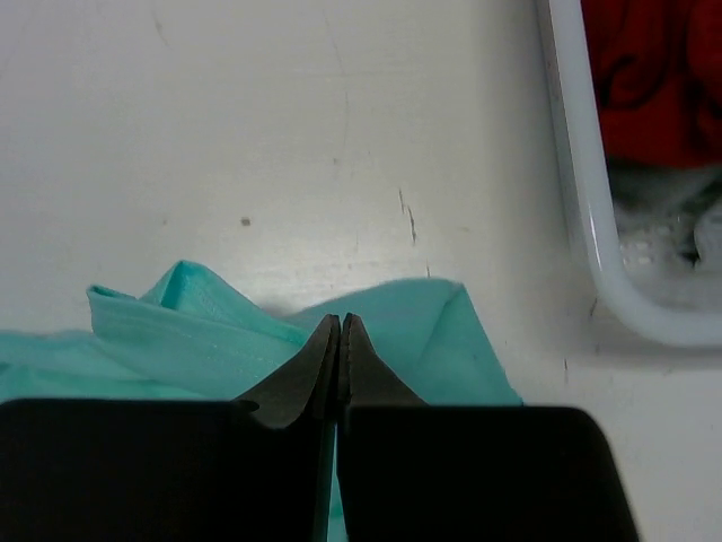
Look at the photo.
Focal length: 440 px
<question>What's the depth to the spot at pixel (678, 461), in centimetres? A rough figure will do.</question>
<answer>27</answer>
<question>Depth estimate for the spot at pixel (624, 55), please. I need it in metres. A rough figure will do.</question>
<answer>0.20</answer>
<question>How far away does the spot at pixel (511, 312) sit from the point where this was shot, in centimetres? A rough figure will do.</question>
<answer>28</answer>
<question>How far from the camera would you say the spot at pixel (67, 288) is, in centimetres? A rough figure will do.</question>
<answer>29</answer>
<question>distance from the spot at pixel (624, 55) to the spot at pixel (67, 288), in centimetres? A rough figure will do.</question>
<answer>35</answer>
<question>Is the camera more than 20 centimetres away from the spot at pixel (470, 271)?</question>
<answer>yes</answer>
